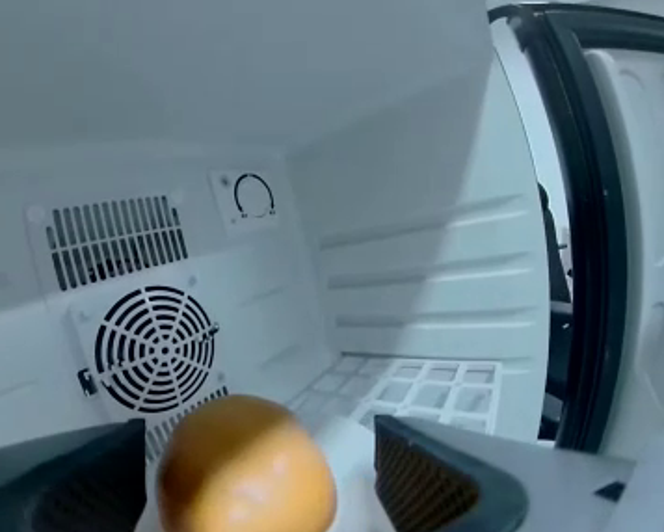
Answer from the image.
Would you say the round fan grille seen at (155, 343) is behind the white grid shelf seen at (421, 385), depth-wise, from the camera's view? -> no
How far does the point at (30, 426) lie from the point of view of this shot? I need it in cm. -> 8.2 cm
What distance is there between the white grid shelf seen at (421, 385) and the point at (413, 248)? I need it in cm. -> 11.3 cm
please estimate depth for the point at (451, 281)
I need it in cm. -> 23.3 cm
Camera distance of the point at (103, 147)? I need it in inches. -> 5.2 in
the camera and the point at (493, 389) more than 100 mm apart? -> yes
